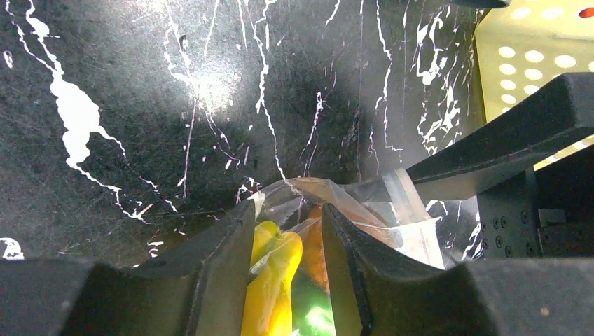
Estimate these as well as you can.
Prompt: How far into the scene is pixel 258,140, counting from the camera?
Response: 14.0cm

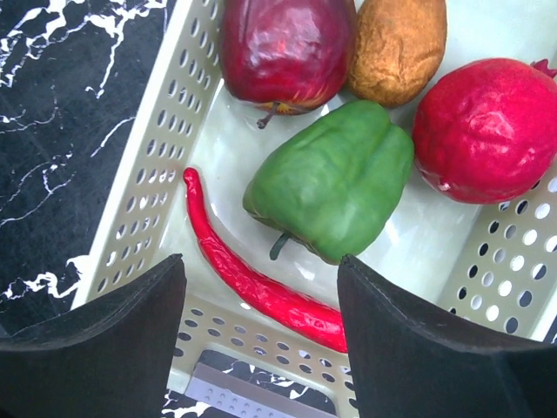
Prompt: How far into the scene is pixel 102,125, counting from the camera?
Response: 24.7cm

